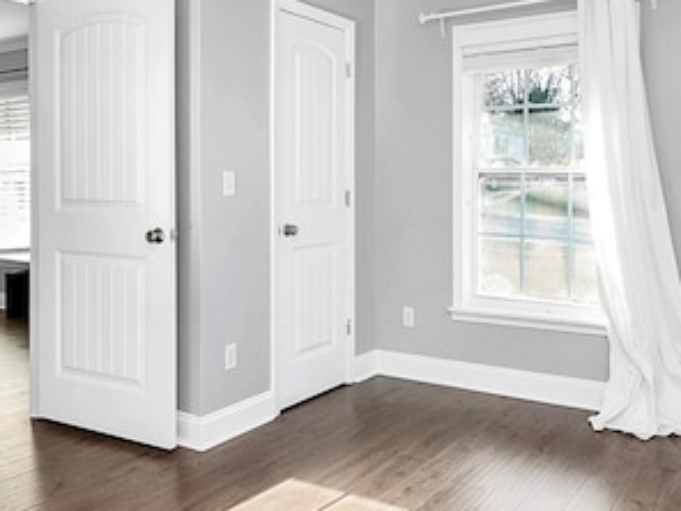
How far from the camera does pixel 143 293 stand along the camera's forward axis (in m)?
3.50

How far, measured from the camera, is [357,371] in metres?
4.64

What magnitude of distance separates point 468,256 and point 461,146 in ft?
2.14

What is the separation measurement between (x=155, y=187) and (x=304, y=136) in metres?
0.99

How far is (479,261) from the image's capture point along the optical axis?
4.42 meters

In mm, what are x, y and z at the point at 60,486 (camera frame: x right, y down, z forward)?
(-1115, 913, 3132)

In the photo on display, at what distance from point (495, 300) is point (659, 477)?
1449mm

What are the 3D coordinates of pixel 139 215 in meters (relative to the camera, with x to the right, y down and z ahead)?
(-0.92, -0.19, 3.47)

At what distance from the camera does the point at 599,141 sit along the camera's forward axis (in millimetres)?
3696

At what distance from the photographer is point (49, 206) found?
12.4 ft

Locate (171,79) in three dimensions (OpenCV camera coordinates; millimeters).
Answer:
(-765, -804, 3362)

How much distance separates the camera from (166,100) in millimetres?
3371

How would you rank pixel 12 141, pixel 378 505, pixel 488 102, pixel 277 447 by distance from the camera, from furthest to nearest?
pixel 12 141, pixel 488 102, pixel 277 447, pixel 378 505

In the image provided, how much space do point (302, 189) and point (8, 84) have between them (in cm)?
447

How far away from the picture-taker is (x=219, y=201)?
3.58 metres

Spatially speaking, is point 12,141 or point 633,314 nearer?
point 633,314

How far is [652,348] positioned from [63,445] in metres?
2.83

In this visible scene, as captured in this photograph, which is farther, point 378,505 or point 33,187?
point 33,187

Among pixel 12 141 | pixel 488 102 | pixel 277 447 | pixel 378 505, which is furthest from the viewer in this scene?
pixel 12 141

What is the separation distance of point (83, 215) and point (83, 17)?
3.13 ft

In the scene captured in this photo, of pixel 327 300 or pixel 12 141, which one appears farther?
pixel 12 141

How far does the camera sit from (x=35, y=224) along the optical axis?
387 centimetres

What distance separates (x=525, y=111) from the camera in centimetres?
418
